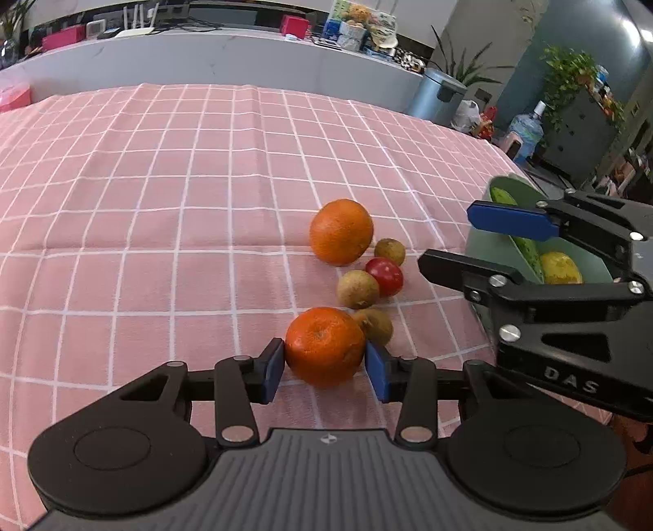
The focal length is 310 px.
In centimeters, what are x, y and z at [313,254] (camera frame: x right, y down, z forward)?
(-1.1, -1.3, 22.3)

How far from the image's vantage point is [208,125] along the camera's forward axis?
29.8 centimetres

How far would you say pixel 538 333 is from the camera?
0.269 ft

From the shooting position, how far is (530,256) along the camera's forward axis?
206mm

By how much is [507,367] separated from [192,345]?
154 mm

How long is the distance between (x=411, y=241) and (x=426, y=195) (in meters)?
0.093

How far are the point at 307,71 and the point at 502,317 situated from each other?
1.613 metres

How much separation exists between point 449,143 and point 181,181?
1.462 feet

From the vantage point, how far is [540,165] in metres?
2.203

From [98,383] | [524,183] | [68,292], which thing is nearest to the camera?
[98,383]

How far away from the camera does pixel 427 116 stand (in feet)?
4.451

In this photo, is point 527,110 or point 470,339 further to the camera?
point 527,110

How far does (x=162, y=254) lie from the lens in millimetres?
185

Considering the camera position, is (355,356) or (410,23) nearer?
(355,356)

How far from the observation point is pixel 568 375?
70 millimetres

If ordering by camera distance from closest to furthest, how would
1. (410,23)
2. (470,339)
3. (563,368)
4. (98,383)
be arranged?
(563,368), (98,383), (470,339), (410,23)

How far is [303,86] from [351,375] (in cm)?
162.2

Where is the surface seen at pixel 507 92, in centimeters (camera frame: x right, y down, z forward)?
(143.9, -143.6, 181.1)

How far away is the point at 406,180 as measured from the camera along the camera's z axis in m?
0.332

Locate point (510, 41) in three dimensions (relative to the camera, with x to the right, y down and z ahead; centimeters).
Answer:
(133.2, -167.7, 142.3)

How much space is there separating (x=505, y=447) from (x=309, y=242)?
0.581 feet

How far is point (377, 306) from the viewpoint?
211mm

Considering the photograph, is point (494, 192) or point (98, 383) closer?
point (98, 383)
